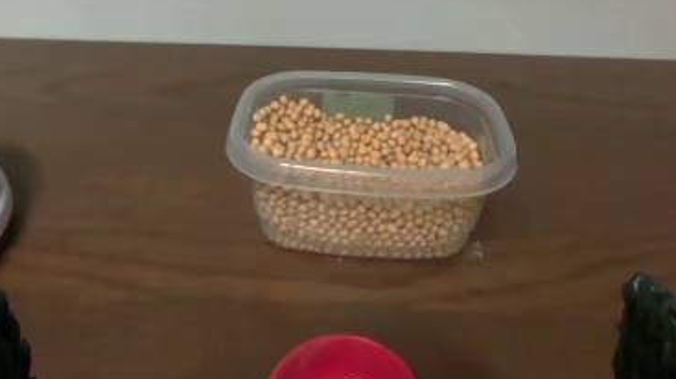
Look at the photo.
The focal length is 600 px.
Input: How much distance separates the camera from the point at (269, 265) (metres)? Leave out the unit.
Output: 0.349
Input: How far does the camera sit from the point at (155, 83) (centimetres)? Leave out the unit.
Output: 52.8
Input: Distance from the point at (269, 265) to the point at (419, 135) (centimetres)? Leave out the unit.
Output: 12.5
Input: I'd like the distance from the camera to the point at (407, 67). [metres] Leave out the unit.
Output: 0.581
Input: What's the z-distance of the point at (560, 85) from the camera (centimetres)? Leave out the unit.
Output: 56.6
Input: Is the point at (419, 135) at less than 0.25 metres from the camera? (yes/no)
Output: no
